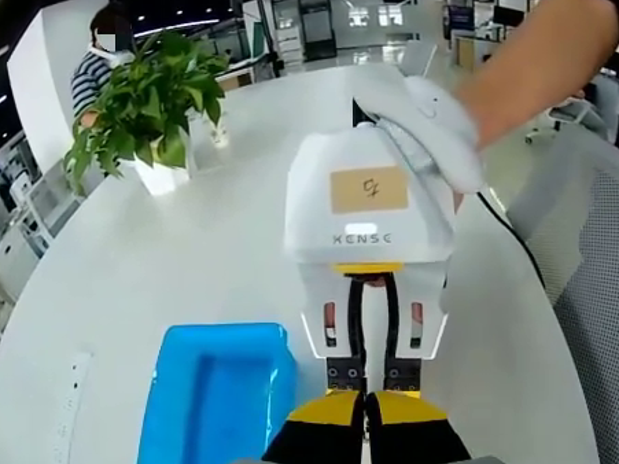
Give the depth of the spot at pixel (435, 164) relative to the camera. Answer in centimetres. 9 cm, roughly.
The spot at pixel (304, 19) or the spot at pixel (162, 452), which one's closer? The spot at pixel (162, 452) is closer to the camera.
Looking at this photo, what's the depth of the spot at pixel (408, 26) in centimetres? I'd say 454 cm.
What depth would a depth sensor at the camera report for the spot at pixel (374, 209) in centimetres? The depth is 9 cm.
